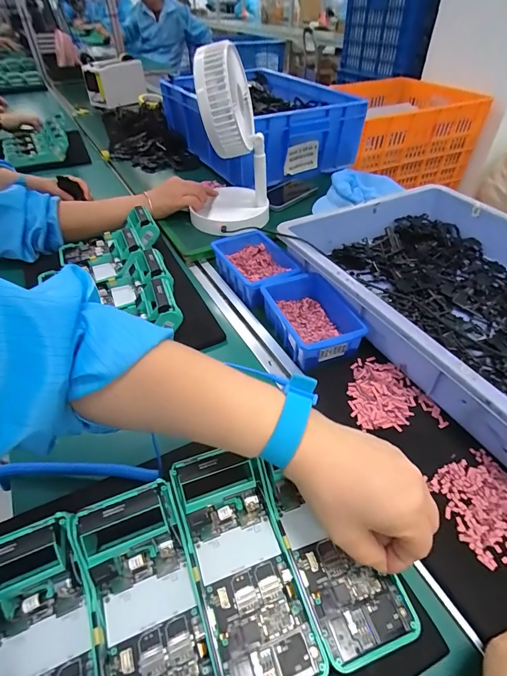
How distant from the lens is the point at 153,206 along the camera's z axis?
74.0cm

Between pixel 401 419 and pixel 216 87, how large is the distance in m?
0.527

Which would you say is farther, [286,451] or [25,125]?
[25,125]

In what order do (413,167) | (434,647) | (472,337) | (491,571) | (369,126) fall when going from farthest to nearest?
1. (413,167)
2. (369,126)
3. (472,337)
4. (491,571)
5. (434,647)

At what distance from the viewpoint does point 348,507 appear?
0.803 ft

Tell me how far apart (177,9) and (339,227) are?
7.396 feet

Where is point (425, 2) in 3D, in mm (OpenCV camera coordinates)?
(549, -1072, 1168)

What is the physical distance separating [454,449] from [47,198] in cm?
70.3

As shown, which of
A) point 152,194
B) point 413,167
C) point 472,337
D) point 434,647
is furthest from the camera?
point 413,167

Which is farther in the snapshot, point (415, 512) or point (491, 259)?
point (491, 259)

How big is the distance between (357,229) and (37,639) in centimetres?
66.2

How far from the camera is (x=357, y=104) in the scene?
2.516 feet

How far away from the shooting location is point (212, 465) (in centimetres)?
30.7

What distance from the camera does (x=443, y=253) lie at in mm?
620

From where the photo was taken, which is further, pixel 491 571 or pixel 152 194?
pixel 152 194

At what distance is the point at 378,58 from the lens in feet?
4.492

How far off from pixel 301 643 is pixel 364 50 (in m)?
1.771

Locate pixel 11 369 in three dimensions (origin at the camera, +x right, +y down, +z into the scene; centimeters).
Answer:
(-14.6, 1.9, 22.0)

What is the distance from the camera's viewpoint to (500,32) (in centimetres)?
127.9

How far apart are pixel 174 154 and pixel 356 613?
3.329 ft

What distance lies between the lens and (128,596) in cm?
28.8

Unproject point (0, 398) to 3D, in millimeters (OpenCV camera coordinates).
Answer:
(-154, 37, 222)

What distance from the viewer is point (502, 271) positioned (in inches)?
23.60
